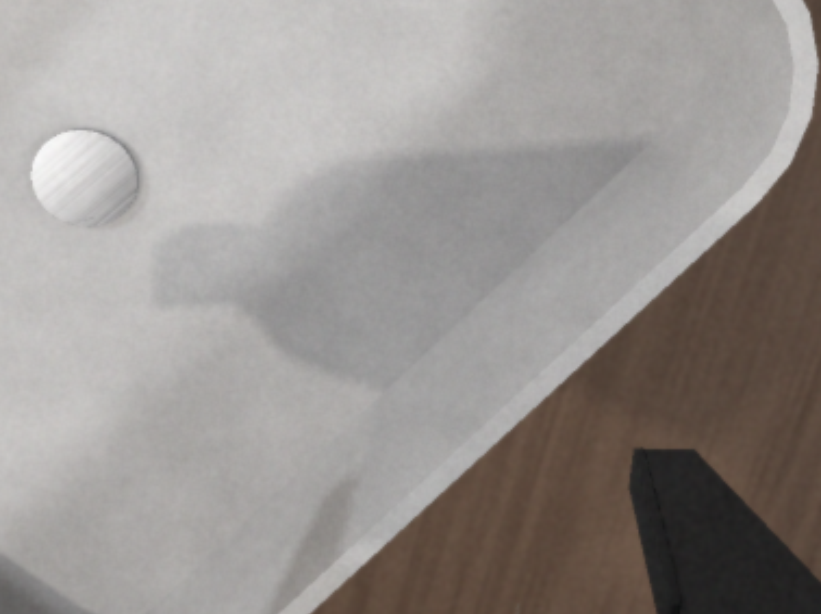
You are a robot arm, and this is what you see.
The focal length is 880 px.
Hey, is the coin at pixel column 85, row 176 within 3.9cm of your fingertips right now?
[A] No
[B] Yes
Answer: [A]
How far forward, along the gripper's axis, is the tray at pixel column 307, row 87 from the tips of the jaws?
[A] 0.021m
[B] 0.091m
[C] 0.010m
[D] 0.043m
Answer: [B]
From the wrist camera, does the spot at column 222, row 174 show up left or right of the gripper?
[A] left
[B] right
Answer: [A]
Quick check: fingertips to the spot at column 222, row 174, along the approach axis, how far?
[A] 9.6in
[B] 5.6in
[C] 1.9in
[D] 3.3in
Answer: [D]
